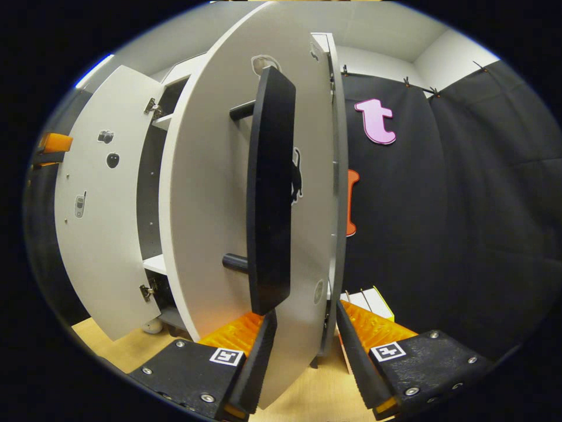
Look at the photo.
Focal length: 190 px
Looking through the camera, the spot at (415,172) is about 59.7 centimeters away.
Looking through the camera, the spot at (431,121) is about 56.2 centimeters away.
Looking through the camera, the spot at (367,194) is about 65.0 centimeters away.
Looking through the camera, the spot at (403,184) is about 61.3 centimeters away.
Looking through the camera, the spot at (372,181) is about 64.3 centimeters away.
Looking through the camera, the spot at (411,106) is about 58.6 centimeters away.
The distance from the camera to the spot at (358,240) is 65.8 centimeters.
